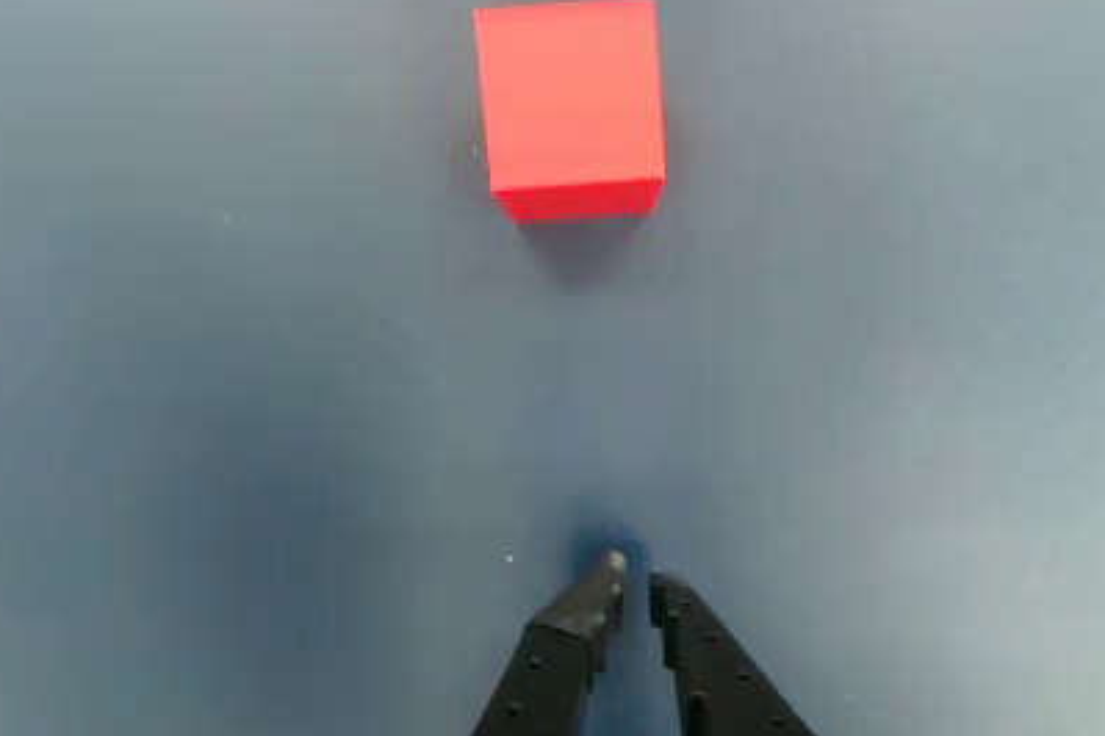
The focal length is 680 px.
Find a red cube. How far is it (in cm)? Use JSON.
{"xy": [571, 103], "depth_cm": 11.2}
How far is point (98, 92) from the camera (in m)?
0.15
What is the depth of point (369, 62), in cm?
15.4
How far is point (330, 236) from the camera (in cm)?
15.4
